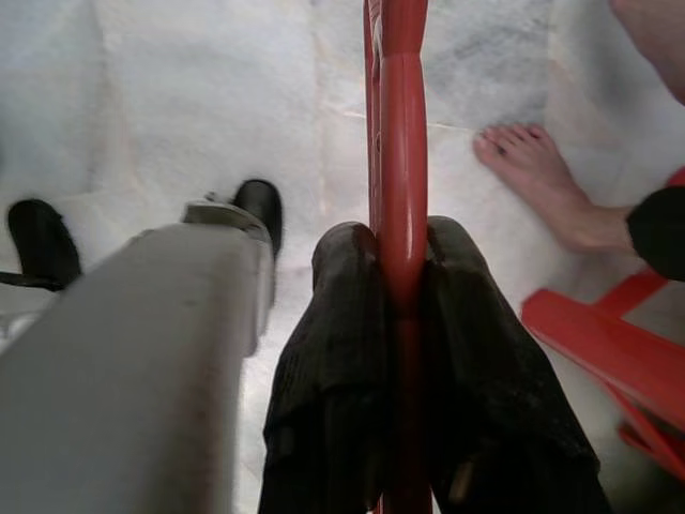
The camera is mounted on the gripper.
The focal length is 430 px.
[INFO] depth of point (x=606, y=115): 0.63 meters
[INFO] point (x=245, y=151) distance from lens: 0.59 meters
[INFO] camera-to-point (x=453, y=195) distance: 0.64 meters
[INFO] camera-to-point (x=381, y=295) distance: 0.07 meters
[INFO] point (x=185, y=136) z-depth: 0.58 meters
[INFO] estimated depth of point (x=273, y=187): 0.60 meters
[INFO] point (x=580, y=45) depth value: 0.62 meters
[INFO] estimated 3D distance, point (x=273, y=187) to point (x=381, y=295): 0.55 meters
